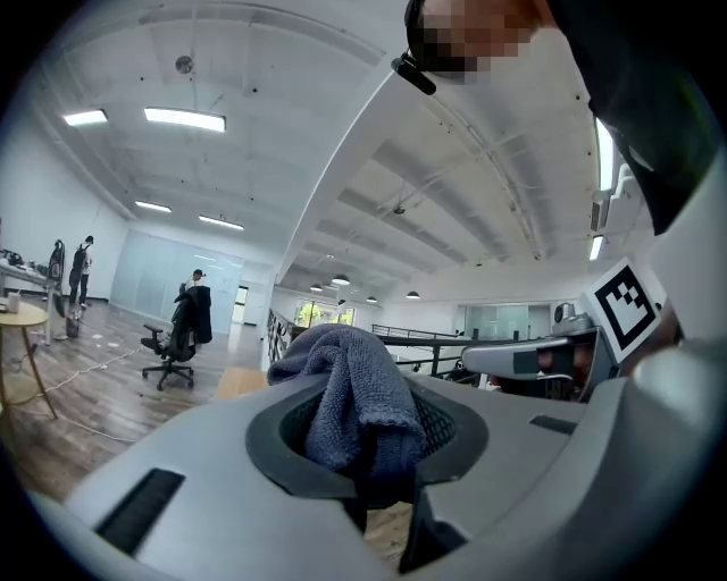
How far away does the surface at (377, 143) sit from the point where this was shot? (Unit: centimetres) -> approx. 86.8 centimetres
